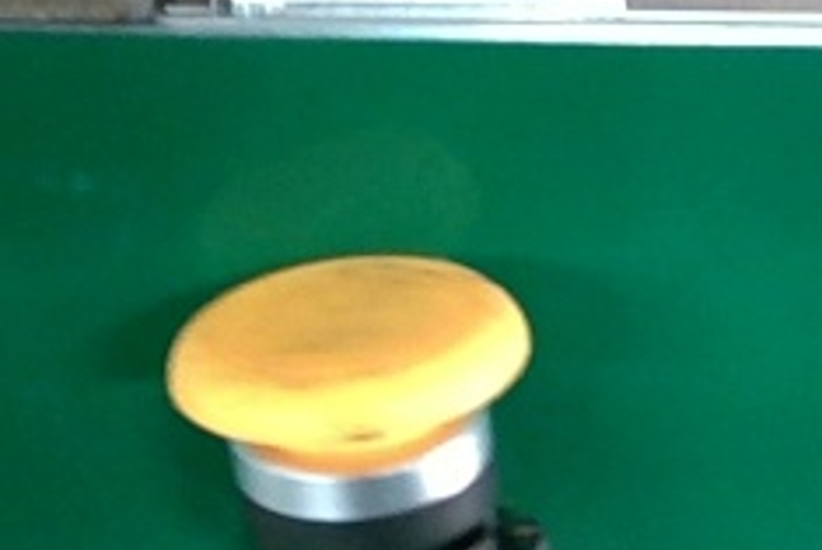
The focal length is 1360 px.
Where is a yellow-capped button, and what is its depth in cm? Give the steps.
Pixel: (341, 369)
Edge pixels: (169, 364), (526, 364)
Span in pixels = 526 - 169 = 357 px
True span ≈ 4.1 cm
Depth = focal length · true span / span in pixels = 1360 · 4.1 / 357 = 15.6 cm
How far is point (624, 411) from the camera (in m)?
0.171
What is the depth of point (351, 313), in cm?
15.7
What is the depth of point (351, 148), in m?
0.161
